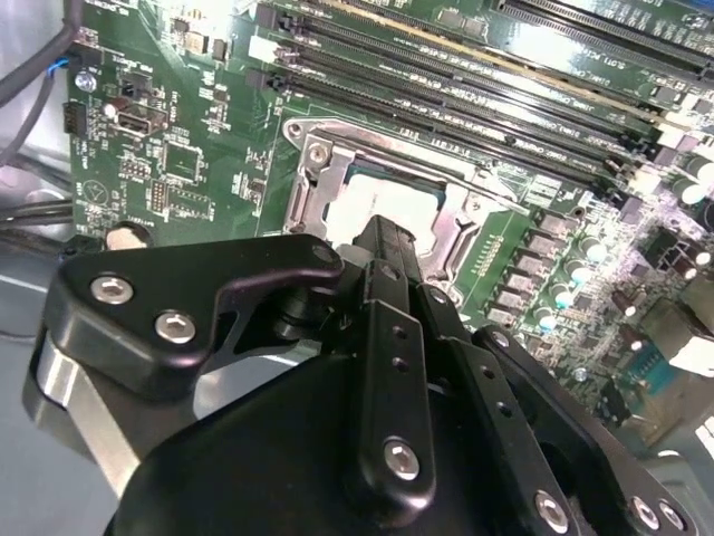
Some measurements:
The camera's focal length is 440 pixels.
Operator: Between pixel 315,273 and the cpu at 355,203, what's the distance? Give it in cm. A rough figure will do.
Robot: 9
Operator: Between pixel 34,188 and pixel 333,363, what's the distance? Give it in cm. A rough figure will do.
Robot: 23
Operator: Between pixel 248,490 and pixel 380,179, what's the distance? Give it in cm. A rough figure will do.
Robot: 15
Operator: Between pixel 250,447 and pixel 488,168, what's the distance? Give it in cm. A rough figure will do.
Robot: 16
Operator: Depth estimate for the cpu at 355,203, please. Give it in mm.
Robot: 191
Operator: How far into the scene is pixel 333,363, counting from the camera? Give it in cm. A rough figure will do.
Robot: 9
